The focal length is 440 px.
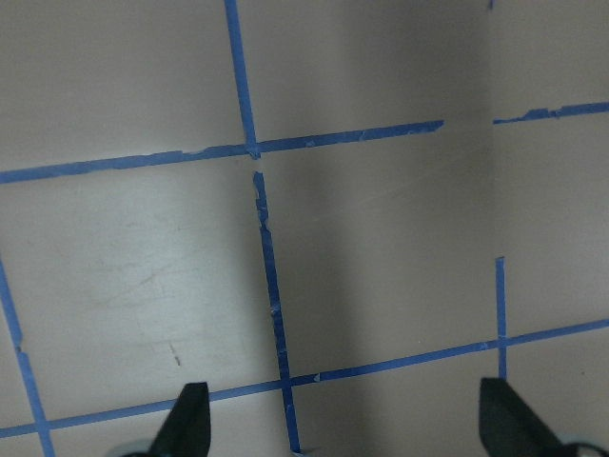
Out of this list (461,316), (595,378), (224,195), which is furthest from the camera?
(595,378)

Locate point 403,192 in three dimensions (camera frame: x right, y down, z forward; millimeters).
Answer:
(96, -37, 438)

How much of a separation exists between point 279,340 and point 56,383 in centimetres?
21.8

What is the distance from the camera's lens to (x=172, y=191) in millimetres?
407

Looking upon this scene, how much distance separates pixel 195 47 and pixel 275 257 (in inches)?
8.02

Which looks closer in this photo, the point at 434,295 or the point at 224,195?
the point at 224,195

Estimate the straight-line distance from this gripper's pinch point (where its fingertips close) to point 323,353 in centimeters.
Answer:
30.7

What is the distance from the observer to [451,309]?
470 mm

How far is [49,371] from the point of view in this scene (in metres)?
0.423

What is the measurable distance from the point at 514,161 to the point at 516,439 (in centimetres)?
38.4

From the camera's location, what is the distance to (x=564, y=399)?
51.2 centimetres

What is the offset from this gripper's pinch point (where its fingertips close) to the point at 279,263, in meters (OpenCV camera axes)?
(-0.040, -0.025, 0.274)

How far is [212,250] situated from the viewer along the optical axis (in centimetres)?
42.3

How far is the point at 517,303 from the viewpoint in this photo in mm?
479

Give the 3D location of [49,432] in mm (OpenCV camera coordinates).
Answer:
(-254, 200, 434)

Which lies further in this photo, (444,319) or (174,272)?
(444,319)

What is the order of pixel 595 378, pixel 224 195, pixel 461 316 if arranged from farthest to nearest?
1. pixel 595 378
2. pixel 461 316
3. pixel 224 195

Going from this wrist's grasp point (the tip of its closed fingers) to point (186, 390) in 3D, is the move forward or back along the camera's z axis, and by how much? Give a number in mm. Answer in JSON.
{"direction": "back", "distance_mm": 22}

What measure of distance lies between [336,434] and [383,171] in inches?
11.25

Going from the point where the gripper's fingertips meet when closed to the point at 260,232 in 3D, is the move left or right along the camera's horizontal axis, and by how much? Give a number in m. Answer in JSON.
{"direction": "left", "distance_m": 0.058}

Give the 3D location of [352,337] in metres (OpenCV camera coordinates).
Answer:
(0.047, 0.112, 0.460)

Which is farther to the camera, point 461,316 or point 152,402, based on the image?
point 461,316

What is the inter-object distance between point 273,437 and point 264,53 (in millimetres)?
385

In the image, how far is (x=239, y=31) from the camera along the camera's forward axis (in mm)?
389

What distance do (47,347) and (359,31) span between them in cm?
41.5

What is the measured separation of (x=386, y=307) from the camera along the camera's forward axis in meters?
0.458

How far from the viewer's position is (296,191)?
0.423m
